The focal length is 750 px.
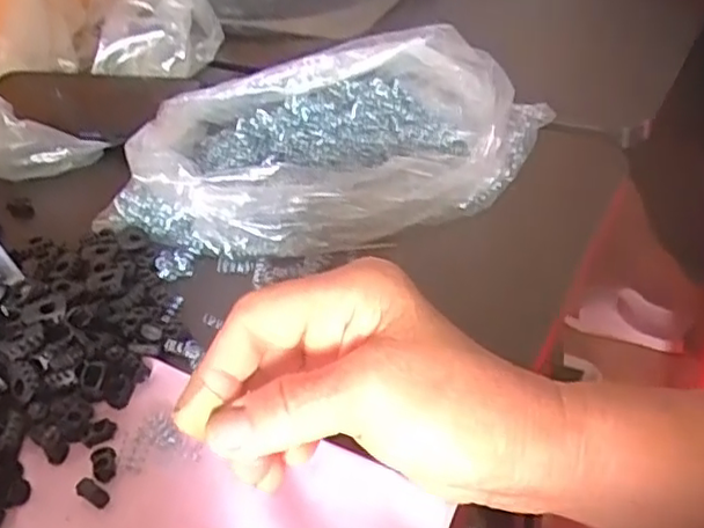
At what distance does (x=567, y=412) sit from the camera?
0.865 feet

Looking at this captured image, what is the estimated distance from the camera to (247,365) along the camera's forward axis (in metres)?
0.27

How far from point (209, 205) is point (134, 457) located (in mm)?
138

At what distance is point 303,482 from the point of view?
30.8 centimetres

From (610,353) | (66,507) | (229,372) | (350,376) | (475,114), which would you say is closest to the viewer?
(350,376)

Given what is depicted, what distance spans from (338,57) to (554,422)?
10.89 inches

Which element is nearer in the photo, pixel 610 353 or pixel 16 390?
pixel 16 390

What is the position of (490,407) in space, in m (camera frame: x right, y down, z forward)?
(0.046, 0.047, 0.247)

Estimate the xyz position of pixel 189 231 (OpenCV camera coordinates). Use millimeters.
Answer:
(-91, -19, 422)

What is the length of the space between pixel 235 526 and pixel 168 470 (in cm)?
4.4

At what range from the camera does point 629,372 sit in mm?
1264

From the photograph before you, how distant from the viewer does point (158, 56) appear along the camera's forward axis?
0.58 metres

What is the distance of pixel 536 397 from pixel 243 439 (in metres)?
0.10

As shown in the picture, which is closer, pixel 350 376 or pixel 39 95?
pixel 350 376

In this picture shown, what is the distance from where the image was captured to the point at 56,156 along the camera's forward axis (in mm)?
495

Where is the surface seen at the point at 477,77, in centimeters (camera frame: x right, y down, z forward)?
(6.8, -10.1, 40.4)

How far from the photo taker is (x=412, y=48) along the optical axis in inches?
17.78

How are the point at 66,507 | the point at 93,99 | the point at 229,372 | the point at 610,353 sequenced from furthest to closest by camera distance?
the point at 610,353 → the point at 93,99 → the point at 66,507 → the point at 229,372

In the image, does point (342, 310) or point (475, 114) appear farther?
point (475, 114)

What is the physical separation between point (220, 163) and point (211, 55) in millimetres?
184

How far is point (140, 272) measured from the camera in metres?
0.41

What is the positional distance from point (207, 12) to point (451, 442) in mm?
453

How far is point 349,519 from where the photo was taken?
0.29 meters
